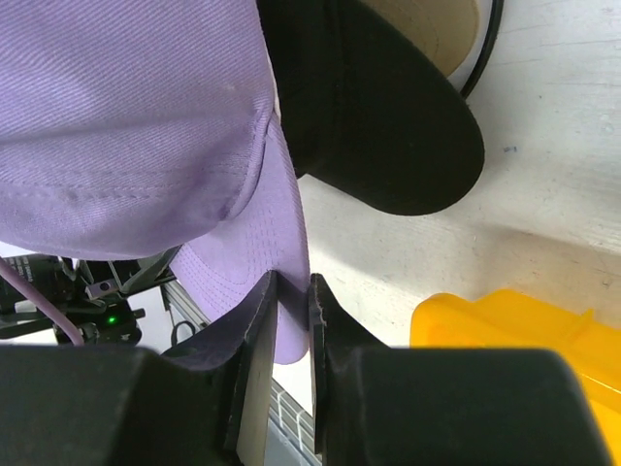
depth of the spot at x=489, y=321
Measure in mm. 165 mm.
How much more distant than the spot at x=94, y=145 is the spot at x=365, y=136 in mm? 53 mm.
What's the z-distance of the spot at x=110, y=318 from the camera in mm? 365 mm.
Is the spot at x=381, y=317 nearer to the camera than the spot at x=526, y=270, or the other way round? The spot at x=526, y=270.
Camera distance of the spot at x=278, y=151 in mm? 128 mm.
